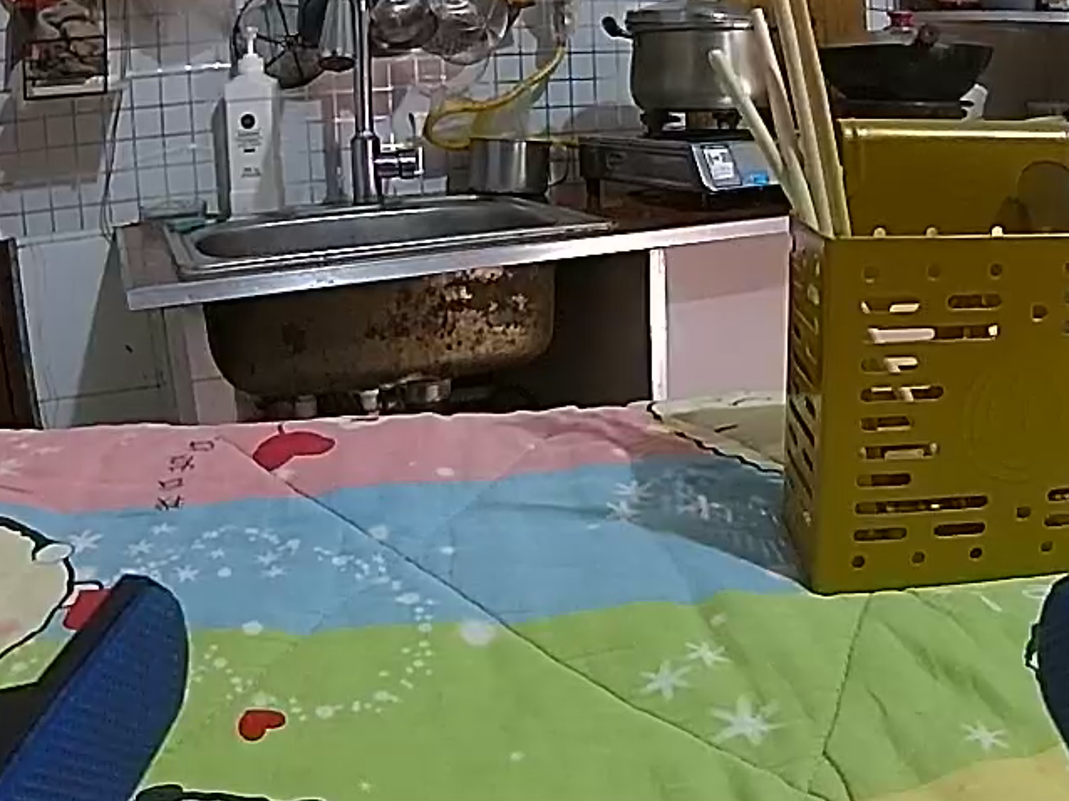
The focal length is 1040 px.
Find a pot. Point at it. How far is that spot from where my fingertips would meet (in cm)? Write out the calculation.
Where the fingertips would meet: pixel (604, 566), depth ~ 13.1 cm
Pot: pixel (676, 32), depth ~ 147.9 cm
Ahead = object depth - fingertip depth = 147.9 - 13.1 = 134.8 cm
Right of the fingertips ~ 10.2 cm
Down from the fingertips ~ -41.8 cm
Total distance = sqrt(ahead**2 + right**2 + down**2) = sqrt(134.8**2 + 10.2**2 + (-41.8)**2) = 141.5 cm
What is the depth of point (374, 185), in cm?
157.9
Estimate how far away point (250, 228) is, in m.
1.340
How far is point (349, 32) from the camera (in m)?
1.493
